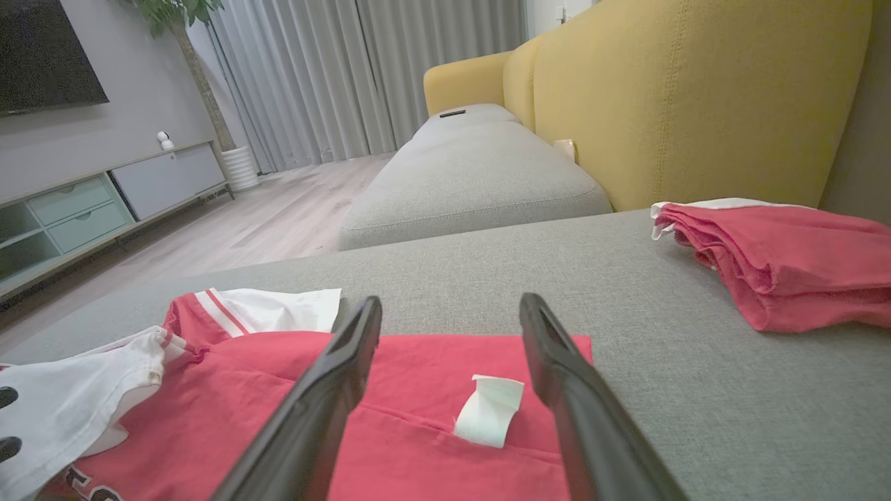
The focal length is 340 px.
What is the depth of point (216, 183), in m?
2.727
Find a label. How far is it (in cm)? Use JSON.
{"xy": [491, 410], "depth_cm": 17.1}
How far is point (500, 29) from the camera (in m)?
3.164
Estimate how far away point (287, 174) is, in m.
3.603
